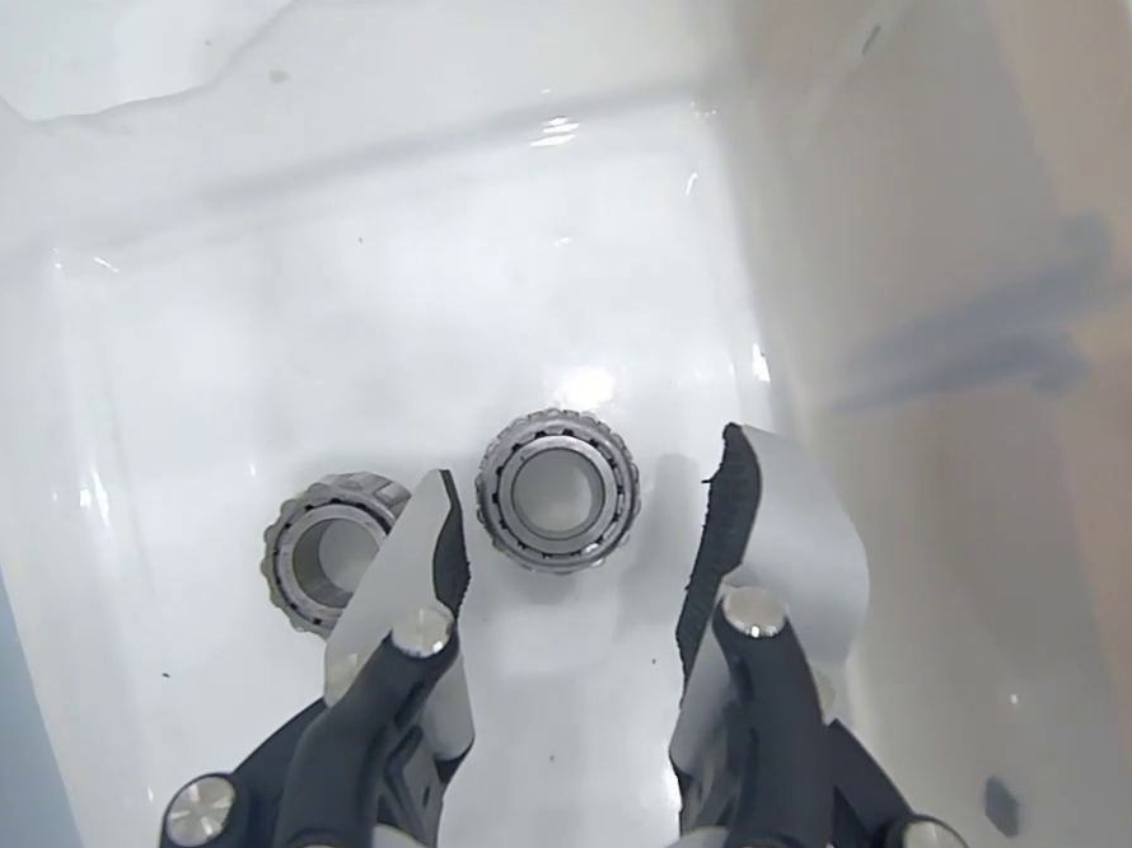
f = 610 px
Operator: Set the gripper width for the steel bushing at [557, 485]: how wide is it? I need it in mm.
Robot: 35 millimetres
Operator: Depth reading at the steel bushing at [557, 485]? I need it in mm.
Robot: 140 millimetres
